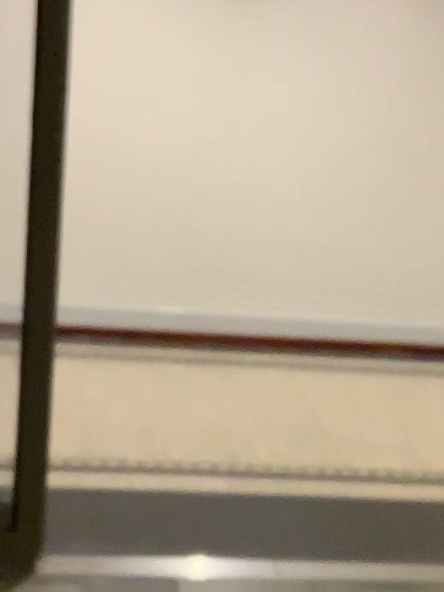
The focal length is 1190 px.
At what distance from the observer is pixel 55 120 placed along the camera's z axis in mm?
3673

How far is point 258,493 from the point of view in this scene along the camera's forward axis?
4.69 metres

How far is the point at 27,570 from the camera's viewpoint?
3852mm

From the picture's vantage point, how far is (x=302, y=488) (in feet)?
15.7

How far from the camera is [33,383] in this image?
3.81 metres

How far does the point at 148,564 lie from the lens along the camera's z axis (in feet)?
13.2
